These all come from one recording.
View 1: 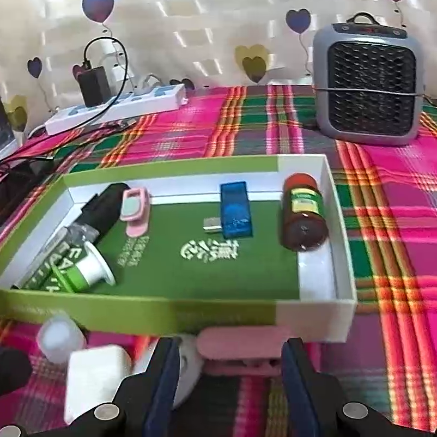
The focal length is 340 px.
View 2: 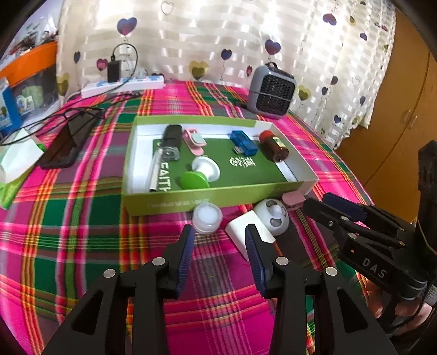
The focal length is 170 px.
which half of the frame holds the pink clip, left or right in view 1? Left
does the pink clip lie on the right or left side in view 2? Right
